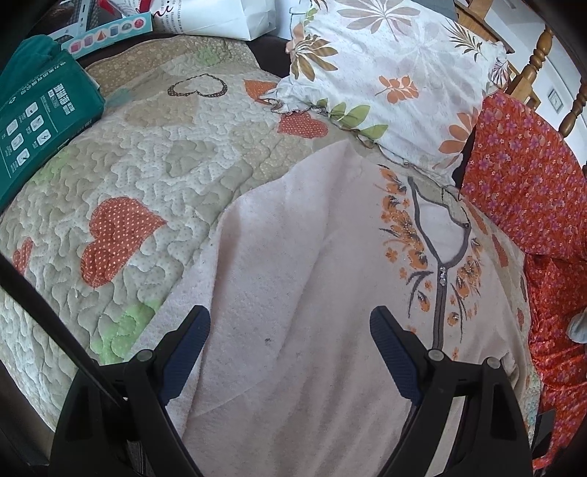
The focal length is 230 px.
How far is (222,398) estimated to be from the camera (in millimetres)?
117

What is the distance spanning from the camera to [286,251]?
186 millimetres

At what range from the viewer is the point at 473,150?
0.374m

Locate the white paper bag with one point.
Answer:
(219,18)

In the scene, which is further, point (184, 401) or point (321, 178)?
point (321, 178)

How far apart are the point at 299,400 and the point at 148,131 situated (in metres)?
0.332

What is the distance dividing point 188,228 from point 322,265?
12.9cm

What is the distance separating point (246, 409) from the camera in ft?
0.408

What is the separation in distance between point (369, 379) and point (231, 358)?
12.3 cm

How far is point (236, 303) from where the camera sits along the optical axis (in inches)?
5.96

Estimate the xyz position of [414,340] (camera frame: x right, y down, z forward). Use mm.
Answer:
(48, 37, 71)

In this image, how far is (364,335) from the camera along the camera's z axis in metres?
0.186

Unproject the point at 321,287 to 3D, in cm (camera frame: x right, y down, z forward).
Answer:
(2.9, 4.0, 20.1)

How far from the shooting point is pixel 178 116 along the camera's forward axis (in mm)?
247

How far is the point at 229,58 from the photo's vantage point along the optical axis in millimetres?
403

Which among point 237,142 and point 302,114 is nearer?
point 237,142

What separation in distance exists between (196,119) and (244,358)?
29.5cm

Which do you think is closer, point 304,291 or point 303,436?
point 303,436
